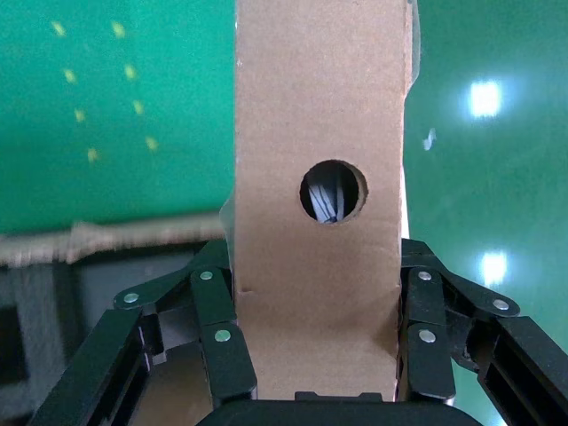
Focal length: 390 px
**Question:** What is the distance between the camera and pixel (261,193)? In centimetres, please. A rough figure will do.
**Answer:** It's roughly 11 cm from the lens.

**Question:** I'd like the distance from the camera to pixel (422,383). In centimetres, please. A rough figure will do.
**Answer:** That's 8 cm.

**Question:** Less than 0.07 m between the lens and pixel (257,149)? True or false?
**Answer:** False

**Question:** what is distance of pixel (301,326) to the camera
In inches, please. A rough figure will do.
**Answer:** The camera is 5 in from pixel (301,326).

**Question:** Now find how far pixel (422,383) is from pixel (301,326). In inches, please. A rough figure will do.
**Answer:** It comes to 2 in.

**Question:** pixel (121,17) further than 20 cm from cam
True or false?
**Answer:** True

